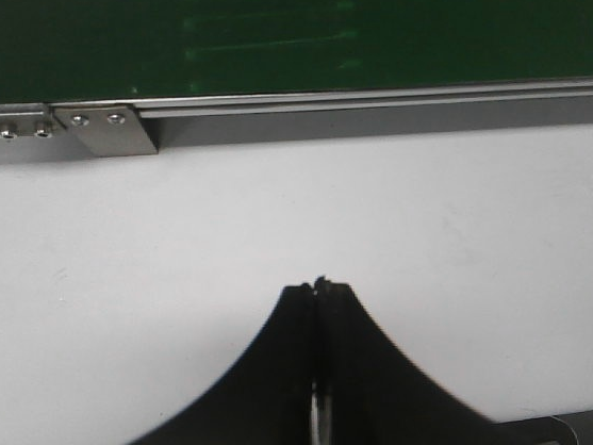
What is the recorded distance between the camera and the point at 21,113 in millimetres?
230

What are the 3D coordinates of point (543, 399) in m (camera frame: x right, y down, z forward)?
(0.140, 0.100, 0.299)

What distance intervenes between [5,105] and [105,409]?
15.7 centimetres

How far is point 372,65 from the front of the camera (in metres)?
0.25

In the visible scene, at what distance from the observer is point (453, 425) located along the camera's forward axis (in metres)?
0.06

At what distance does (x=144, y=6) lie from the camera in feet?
0.80

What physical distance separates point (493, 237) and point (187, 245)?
0.18m

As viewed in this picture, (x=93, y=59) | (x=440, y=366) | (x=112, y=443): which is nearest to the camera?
(x=93, y=59)

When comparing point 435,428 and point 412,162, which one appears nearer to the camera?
point 435,428

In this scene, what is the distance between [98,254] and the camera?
29.3cm

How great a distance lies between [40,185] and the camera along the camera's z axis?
0.972ft

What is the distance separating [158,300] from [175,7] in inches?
5.95

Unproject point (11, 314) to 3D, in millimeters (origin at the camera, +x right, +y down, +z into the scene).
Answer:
(-149, 48, 284)

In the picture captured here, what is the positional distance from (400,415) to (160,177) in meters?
0.26

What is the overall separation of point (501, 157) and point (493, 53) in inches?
3.42

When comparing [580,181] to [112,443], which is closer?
[112,443]

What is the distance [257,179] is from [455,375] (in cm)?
15.8

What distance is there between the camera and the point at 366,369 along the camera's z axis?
7.7cm

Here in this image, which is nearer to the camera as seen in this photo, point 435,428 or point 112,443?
point 435,428

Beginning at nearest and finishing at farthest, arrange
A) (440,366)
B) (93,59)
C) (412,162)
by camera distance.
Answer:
(93,59) → (440,366) → (412,162)

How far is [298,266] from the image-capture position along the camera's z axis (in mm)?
301

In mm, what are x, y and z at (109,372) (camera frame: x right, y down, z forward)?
(-98, 78, 283)

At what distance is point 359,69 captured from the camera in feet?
0.81
